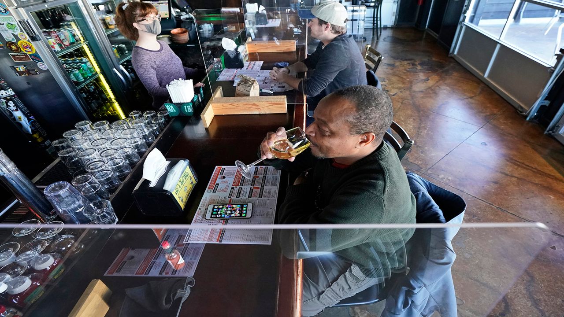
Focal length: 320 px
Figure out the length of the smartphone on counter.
A ruler laid along the smartphone on counter would read about 167 mm.
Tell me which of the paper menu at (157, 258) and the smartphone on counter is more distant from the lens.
Of the paper menu at (157, 258) and the smartphone on counter, the more remote from the camera is the smartphone on counter.
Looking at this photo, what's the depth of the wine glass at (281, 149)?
The wine glass at (281, 149) has a depth from the camera of 1265 mm.
